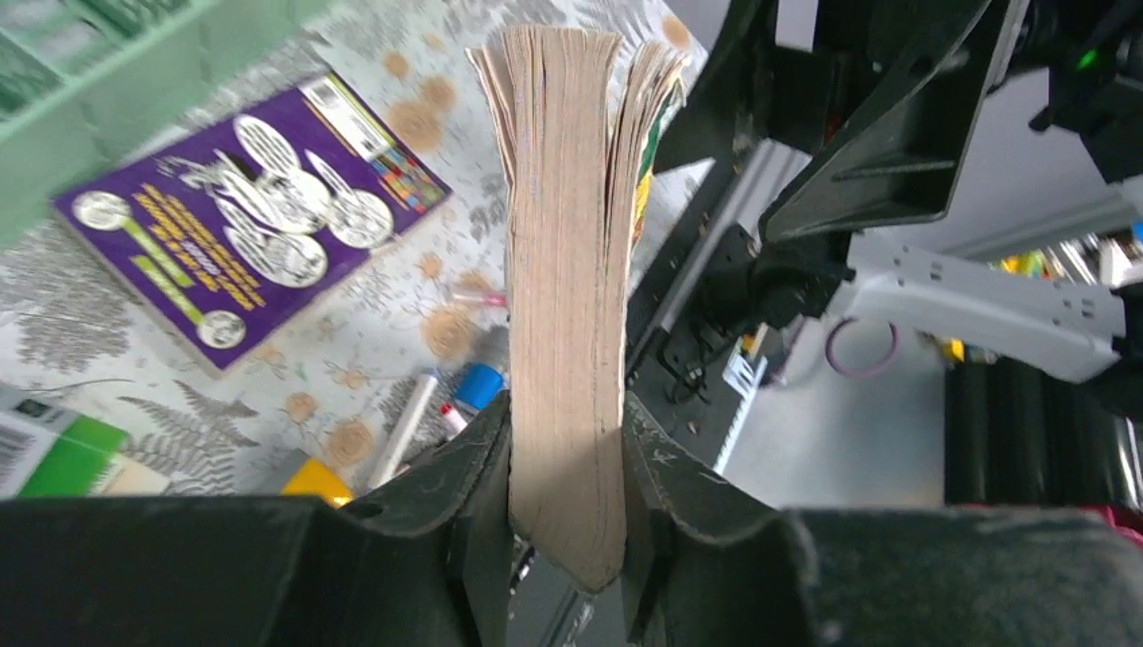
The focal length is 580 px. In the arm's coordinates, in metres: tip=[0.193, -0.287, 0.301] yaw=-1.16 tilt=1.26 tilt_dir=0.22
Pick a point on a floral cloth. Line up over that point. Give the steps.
Floral cloth: pixel (316, 394)
Spot straight below the gripper: (353, 479)
Error right in the picture ≈ -0.030 m
Error up in the picture ≈ 0.053 m
Picture right, in the arm's axes = (cos(yaw), sin(yaw)) = (cos(-1.16), sin(-1.16)) = (0.399, -0.917)
Picture up, in the arm's axes = (-sin(yaw), cos(yaw)) = (0.917, 0.399)
Move = error right · picture right + error up · picture up = -0.030 · (0.399, -0.917) + 0.053 · (0.917, 0.399) = (0.037, 0.049) m
Goal = tip + move = (0.193, -0.287) + (0.037, 0.049) = (0.230, -0.238) m
Distance to move = √(0.037² + 0.049²) = 0.061 m
Already lined up (within 0.02 m)? 0.061 ≥ 0.02, so no
